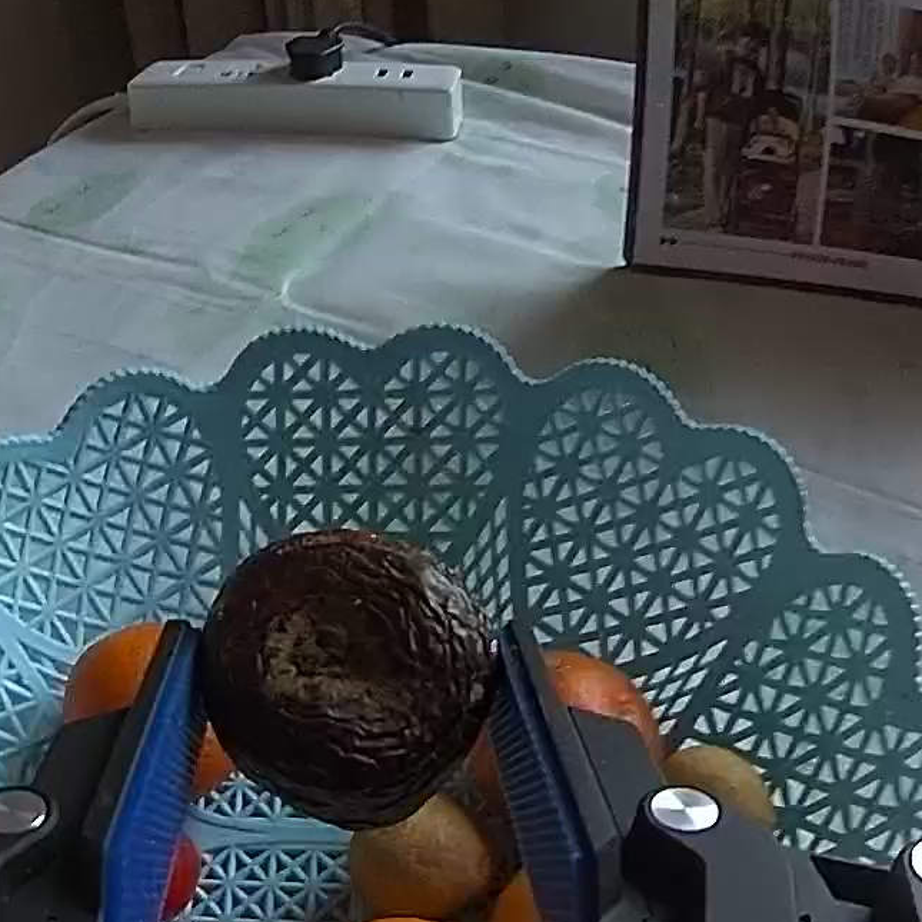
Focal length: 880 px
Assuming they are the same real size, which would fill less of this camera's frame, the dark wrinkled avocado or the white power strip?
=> the white power strip
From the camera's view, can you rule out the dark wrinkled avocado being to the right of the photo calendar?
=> yes
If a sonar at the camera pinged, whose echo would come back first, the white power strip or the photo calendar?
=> the photo calendar
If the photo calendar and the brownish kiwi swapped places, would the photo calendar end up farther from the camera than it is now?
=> no
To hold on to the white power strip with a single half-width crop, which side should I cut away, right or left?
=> right
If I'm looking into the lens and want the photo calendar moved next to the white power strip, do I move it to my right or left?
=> right
